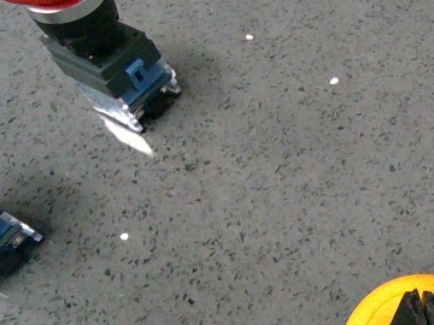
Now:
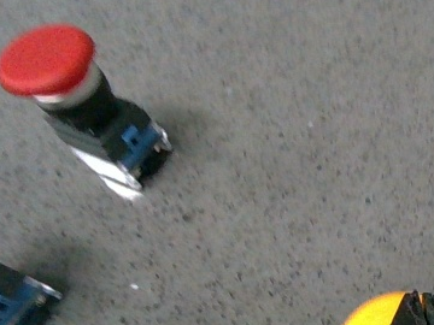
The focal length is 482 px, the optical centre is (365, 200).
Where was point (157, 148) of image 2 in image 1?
[164, 89]
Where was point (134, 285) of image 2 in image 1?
[124, 236]
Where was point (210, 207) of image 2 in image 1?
[216, 159]
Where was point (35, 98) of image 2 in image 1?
[29, 8]
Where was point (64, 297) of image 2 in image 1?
[44, 241]
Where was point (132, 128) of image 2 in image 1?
[138, 61]
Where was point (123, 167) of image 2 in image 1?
[124, 104]
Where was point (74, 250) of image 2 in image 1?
[61, 191]
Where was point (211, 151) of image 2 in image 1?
[223, 99]
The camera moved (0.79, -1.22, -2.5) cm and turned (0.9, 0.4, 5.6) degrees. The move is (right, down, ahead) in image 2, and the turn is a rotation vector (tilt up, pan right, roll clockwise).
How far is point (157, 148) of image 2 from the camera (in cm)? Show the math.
Match in image 1: (164, 89)
Lens distortion: small
With the camera's turn undone = (164, 89) rotated by (-0.9, -0.4, -5.6) degrees = (151, 117)
Shift in y = 117 − 148 = -31 px
Pixels from centre = 117 − 200 = -83 px
Depth = (focal length × move down − pixels from centre × move ahead) / shift = (482 × (-1.22) − (-83) × (-2.5)) / (-31) = (-588.04 − 207.5) / (-31) = -795.54 / (-31) = 25.7 cm
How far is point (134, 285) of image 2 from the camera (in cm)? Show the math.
Match in image 1: (124, 236)
Lens distortion: small
With the camera's turn undone = (124, 236) rotated by (-0.9, -0.4, -5.6) degrees = (124, 267)
Shift in y = 267 − 285 = -18 px
Pixels from centre = 267 − 200 = 67 px
Depth = (focal length × move down − pixels from centre × move ahead) / shift = (482 × (-1.22) − 67 × (-2.5)) / (-18) = (-588.04 − (-167.5)) / (-18) = -420.54 / (-18) = 23.4 cm
